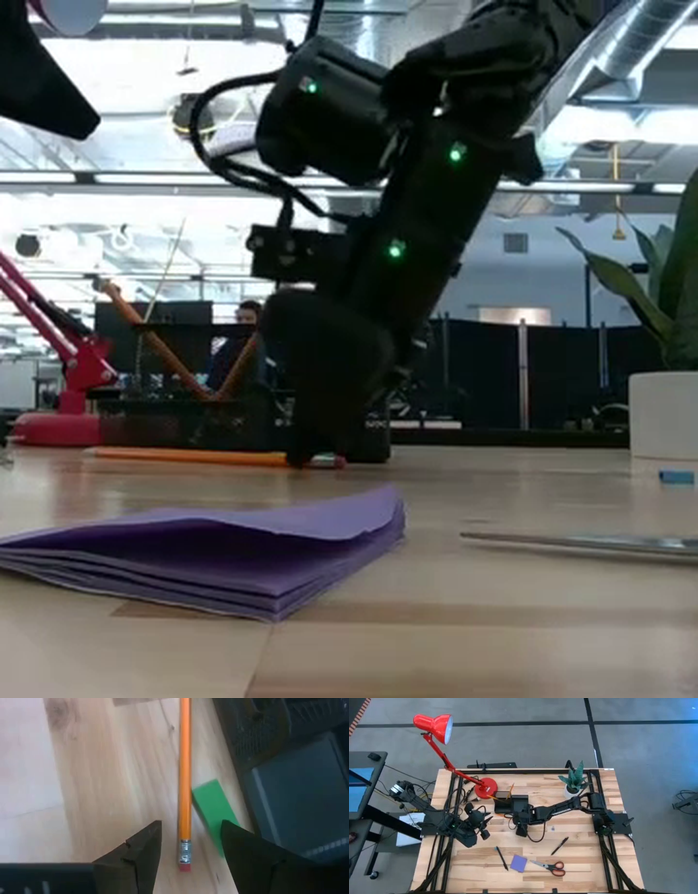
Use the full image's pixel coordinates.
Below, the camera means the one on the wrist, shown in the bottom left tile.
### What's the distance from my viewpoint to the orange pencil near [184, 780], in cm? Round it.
approximately 12 centimeters

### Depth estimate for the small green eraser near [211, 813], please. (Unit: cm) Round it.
approximately 11 centimeters

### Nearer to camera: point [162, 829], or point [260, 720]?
point [260, 720]

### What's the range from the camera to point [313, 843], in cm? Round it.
approximately 12 centimeters

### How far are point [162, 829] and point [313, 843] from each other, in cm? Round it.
approximately 11 centimeters

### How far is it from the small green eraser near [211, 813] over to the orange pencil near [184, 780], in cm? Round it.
approximately 3 centimeters

